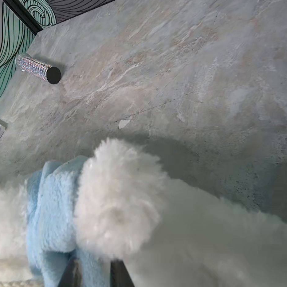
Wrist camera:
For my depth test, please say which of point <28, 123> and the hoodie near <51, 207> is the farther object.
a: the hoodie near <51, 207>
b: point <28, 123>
b
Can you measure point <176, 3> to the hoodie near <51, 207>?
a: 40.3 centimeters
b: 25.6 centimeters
a
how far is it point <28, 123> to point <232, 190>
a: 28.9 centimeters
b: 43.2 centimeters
b
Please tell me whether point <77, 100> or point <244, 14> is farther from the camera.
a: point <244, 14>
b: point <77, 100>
b
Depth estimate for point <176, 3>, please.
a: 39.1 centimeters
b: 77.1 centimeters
a
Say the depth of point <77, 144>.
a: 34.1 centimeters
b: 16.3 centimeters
a
